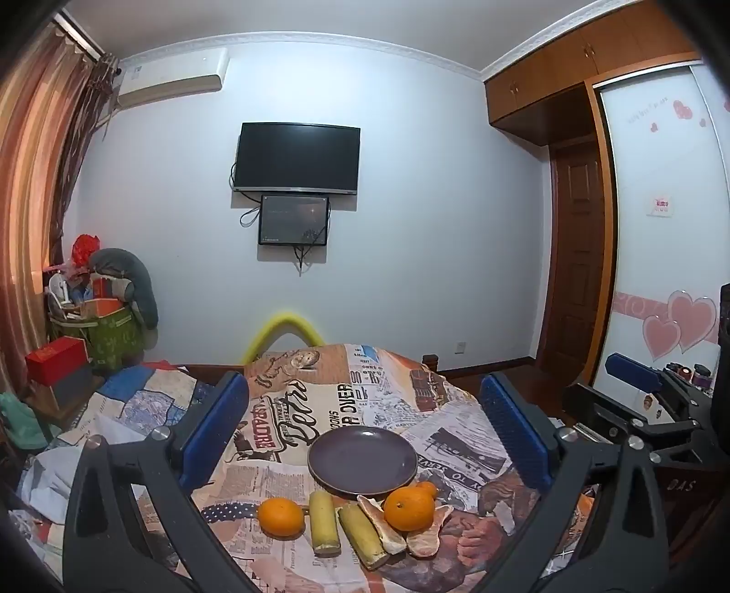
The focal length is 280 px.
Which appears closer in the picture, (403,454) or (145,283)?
(403,454)

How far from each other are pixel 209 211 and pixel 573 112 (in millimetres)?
2470

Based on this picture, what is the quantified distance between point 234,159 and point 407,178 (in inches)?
43.66

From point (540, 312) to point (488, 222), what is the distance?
98.7 cm

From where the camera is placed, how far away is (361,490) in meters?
0.363

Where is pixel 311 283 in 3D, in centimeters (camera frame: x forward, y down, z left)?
(167.8, -6.3, 33.1)

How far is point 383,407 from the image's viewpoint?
675 millimetres

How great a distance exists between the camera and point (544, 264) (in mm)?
2139

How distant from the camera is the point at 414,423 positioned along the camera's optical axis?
580 millimetres

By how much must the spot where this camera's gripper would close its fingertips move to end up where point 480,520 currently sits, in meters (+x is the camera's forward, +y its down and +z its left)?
(0.153, 0.296, -0.167)

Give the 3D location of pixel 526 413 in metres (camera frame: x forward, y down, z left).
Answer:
(0.080, 0.042, -0.056)

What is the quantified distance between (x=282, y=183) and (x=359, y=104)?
2.518 feet

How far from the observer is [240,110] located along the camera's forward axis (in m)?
1.367

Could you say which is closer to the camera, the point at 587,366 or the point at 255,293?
the point at 587,366

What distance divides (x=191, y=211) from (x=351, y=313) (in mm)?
1210

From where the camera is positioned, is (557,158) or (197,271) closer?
(197,271)

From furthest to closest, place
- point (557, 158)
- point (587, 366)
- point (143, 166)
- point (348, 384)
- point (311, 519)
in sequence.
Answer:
1. point (557, 158)
2. point (143, 166)
3. point (587, 366)
4. point (348, 384)
5. point (311, 519)

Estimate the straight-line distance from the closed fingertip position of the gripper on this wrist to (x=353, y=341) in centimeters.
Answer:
170.4

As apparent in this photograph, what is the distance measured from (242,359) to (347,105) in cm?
178.4

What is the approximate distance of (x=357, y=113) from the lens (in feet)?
5.113

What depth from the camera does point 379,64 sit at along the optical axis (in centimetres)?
151.7

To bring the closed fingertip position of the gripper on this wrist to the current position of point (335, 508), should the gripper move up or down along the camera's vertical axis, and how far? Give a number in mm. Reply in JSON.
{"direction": "down", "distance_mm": 282}

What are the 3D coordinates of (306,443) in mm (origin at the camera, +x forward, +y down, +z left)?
(486, 292, 117)

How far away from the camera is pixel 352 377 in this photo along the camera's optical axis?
0.803m

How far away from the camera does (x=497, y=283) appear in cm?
205.1

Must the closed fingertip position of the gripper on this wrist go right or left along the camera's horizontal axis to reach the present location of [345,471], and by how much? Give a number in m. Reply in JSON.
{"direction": "left", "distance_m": 0.035}

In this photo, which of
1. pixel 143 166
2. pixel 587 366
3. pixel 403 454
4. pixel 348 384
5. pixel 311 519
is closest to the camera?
pixel 311 519
